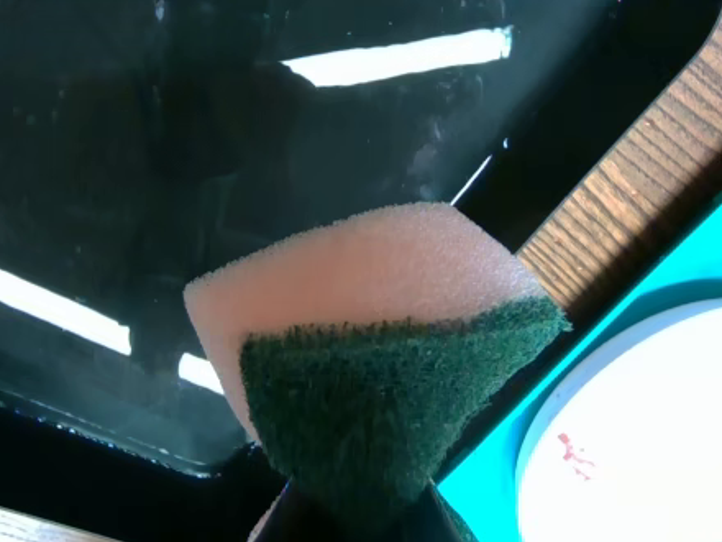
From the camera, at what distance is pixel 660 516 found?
1.054ft

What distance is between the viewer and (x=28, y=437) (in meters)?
0.196

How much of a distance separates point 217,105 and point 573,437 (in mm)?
233

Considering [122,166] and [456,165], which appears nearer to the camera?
[122,166]

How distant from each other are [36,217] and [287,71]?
9.5 centimetres

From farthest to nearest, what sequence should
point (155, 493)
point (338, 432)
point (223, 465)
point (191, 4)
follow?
point (223, 465), point (155, 493), point (191, 4), point (338, 432)

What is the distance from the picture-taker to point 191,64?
16.4cm

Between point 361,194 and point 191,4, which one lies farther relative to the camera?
point 361,194

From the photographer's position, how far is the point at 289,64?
6.73 inches

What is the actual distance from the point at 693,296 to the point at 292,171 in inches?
7.90

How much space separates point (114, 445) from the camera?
0.709 ft

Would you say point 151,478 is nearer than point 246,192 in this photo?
No

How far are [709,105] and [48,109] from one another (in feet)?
0.793

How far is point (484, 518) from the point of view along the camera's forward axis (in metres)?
0.294

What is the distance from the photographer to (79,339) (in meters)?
0.195

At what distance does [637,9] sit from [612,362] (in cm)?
15.3

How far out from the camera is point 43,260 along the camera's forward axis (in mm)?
180

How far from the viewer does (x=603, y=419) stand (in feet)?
0.901

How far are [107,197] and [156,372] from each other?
72 millimetres

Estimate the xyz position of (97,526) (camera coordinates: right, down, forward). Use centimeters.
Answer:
(-9.5, 9.2, 18.9)

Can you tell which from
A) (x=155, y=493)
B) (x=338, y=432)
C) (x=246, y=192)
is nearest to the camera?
(x=338, y=432)

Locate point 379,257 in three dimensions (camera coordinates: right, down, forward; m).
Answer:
(0.003, -0.002, 0.077)

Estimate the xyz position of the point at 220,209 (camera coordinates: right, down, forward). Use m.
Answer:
(-0.049, -0.022, 0.186)
